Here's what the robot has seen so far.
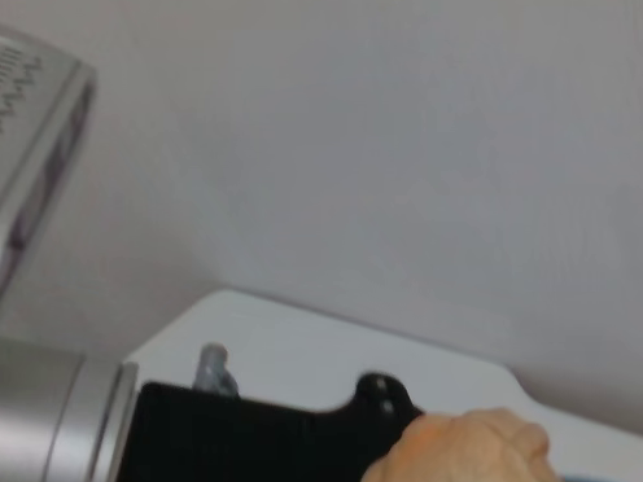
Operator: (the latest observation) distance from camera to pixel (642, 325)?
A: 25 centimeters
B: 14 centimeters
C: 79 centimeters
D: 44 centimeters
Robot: D
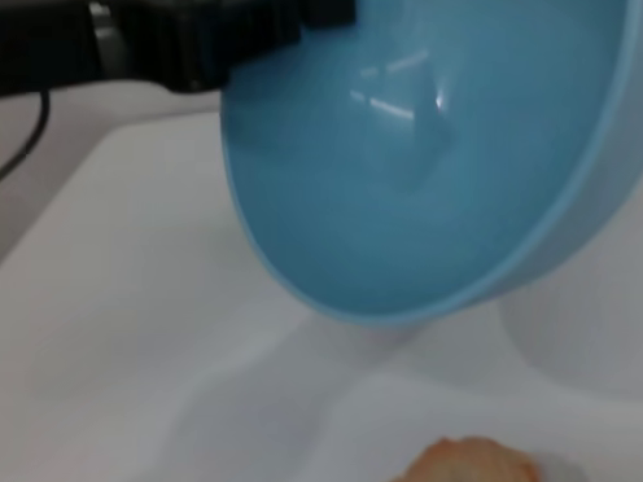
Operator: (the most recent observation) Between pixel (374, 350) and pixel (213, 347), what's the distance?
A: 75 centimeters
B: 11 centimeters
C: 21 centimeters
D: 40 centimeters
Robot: B
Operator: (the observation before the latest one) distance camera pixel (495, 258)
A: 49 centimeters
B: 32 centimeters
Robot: A
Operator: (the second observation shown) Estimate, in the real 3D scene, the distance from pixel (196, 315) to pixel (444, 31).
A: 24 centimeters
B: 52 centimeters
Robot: A
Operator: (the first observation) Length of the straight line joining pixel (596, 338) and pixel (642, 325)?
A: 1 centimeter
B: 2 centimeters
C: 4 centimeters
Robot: C
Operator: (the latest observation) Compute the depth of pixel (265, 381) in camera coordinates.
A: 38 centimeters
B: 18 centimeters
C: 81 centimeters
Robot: A
